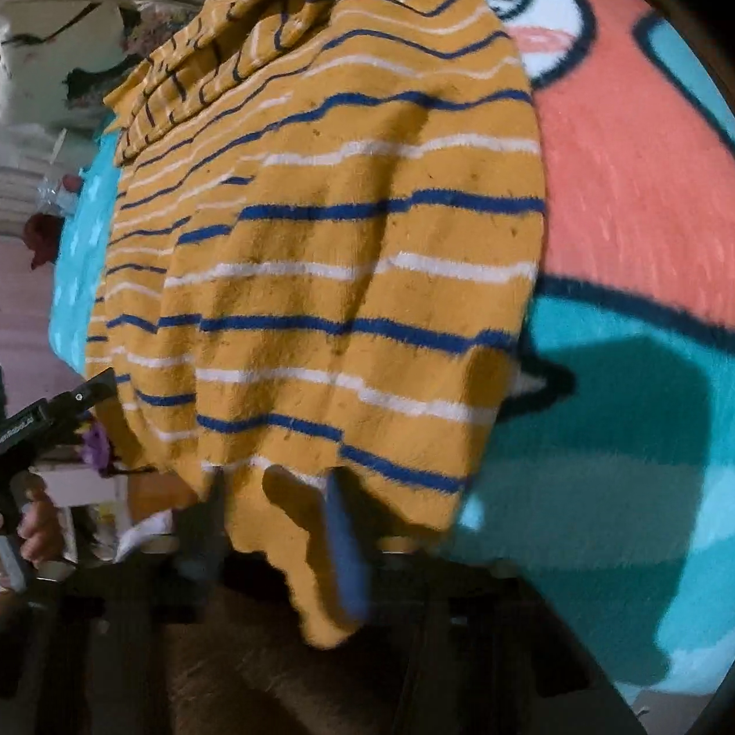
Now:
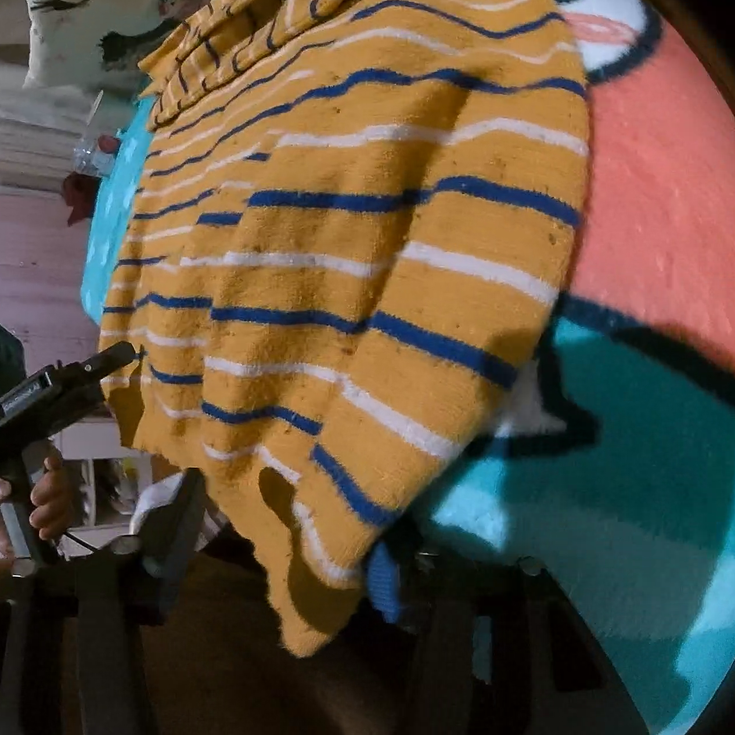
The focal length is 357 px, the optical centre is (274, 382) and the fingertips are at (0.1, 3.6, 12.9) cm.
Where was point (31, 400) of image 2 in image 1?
[24, 434]
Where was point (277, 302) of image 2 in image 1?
[271, 308]
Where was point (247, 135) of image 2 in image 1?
[220, 163]
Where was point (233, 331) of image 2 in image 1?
[228, 340]
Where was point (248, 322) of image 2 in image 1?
[242, 330]
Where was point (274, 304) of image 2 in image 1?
[268, 310]
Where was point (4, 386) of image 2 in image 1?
out of view
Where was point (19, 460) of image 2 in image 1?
[7, 493]
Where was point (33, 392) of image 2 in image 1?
[27, 426]
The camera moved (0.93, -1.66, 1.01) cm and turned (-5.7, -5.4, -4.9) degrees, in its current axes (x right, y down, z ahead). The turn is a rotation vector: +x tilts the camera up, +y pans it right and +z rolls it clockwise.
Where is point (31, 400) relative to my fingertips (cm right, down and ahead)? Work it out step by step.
Same point in image 1: (24, 434)
Lens distortion: too large to triangulate
Estimated depth ≈ 23.1 cm
Right of the camera ≈ -19.0 cm
Down from the camera ≈ 1.4 cm
Offset = (right, down, depth) - fingertips = (-19.0, 1.4, 23.1) - (0.1, 3.6, 12.9) = (-19.1, -2.2, 10.2) cm
Between the fingers? no
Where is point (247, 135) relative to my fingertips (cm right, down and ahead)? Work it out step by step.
Same point in image 1: (220, 163)
Lens distortion: too large to triangulate
Estimated depth ≈ 16.7 cm
Right of the camera ≈ -1.5 cm
Down from the camera ≈ -14.0 cm
Offset = (right, down, depth) - fingertips = (-1.5, -14.0, 16.7) - (0.1, 3.6, 12.9) = (-1.6, -17.6, 3.8) cm
Between the fingers? no
